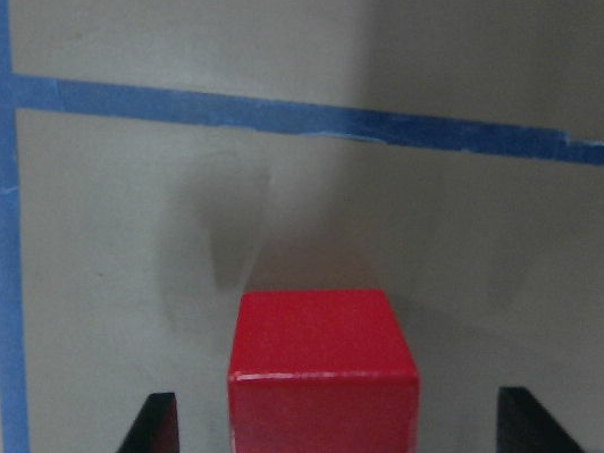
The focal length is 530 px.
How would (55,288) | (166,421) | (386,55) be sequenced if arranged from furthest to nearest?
(55,288) > (386,55) > (166,421)

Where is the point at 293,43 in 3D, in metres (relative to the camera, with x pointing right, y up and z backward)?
(-0.003, 0.054, -0.154)

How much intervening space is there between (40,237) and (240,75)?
8.4 centimetres

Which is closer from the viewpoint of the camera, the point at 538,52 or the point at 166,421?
the point at 166,421

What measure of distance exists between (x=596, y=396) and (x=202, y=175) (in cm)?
16.4

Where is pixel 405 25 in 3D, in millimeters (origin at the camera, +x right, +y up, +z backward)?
(30, 59, -154)

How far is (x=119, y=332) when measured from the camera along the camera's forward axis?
0.18m

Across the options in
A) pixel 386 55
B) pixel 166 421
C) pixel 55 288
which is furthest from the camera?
pixel 55 288

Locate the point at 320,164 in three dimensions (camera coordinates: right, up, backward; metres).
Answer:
(0.006, 0.020, -0.166)

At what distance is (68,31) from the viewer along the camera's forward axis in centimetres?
15.1

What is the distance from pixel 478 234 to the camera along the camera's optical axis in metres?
0.18

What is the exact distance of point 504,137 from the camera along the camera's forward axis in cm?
16.5

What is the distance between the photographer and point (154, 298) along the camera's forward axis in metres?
0.18

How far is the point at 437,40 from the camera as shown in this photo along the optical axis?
0.509 ft

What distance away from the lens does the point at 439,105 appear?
0.530 ft

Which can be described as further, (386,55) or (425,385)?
(425,385)

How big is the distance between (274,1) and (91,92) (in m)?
0.06

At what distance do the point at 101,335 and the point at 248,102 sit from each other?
96mm

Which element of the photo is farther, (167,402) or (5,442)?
(5,442)

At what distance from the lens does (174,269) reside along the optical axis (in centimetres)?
17.6

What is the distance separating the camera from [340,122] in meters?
0.16

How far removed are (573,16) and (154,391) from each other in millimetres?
184

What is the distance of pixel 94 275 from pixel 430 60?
0.13 meters
